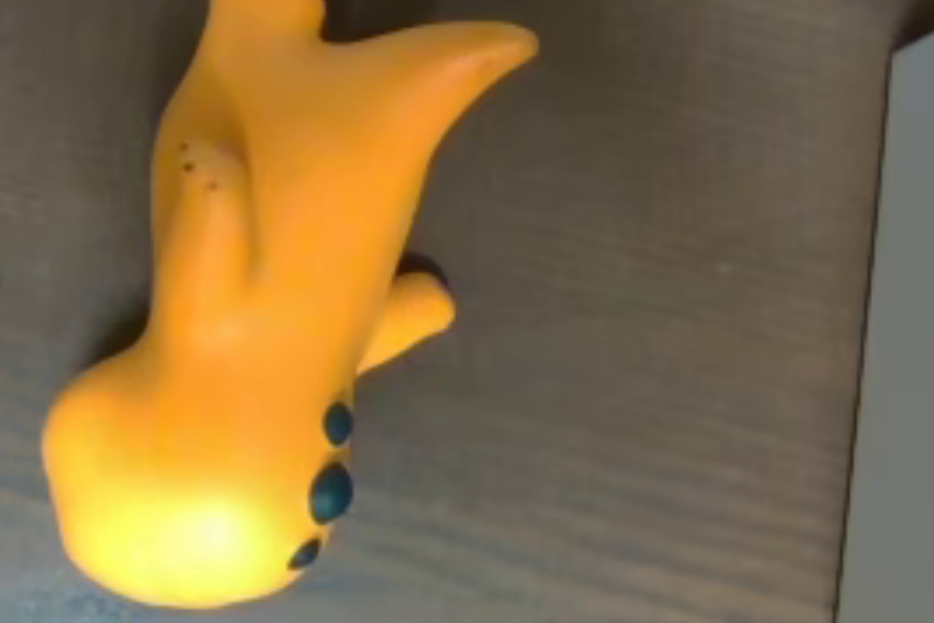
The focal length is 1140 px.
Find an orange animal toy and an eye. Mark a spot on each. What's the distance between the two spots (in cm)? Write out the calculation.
Orange animal toy: pixel (201, 425), depth ≈ 23.3 cm
Eye: pixel (334, 481), depth ≈ 24.3 cm
Offset in the image plane ≈ 2.9 cm
Depth offset = 24.3 - 23.3 = 1.0 cm
Straight-line distance = √(offset in the image plane² + depth offset²) = √(2.9² + 1.0²) = 3.1 cm
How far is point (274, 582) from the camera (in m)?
0.247
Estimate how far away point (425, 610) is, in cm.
30.4
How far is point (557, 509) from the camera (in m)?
0.308
